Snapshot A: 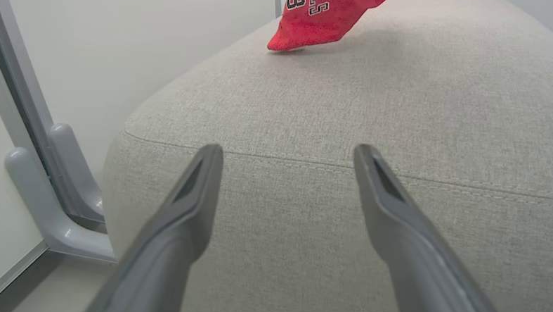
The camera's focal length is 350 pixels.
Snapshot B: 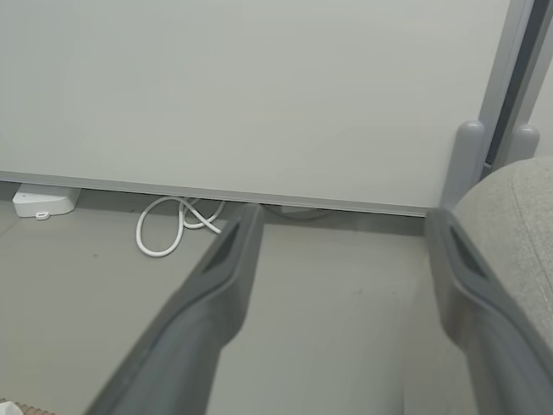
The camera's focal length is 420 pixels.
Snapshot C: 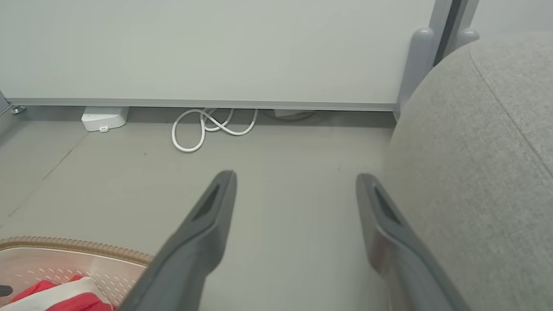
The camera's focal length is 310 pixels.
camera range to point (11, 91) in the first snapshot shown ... 20.5 inches.
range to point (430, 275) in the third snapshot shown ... 2.5 inches.
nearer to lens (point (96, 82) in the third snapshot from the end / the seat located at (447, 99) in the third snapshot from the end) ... The seat located at (447, 99) in the third snapshot from the end.
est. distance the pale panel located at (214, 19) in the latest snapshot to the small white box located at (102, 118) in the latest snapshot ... 15.6 inches.
